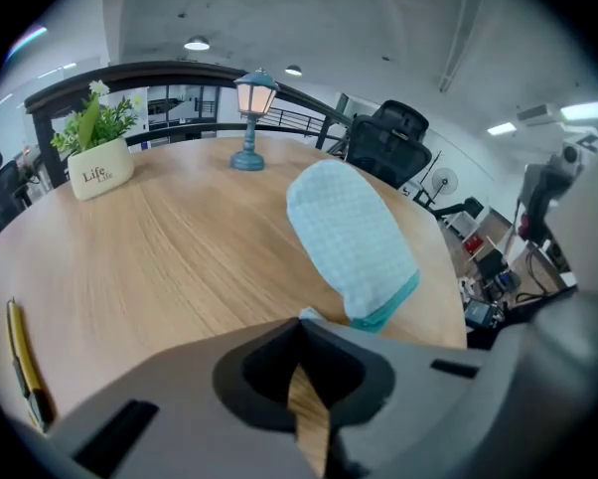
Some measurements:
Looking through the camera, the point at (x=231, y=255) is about 13.1 cm away.
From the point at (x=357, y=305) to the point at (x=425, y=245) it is 26.1 cm.
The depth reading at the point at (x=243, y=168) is 27.0 cm.
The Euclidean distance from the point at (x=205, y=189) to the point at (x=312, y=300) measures 21.0 cm.
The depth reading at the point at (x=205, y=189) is 19.6 cm.
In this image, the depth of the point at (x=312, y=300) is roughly 12.1 cm.
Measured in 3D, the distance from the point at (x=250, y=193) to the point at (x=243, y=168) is 9.5 cm.
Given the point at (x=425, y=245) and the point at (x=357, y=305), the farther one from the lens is the point at (x=425, y=245).
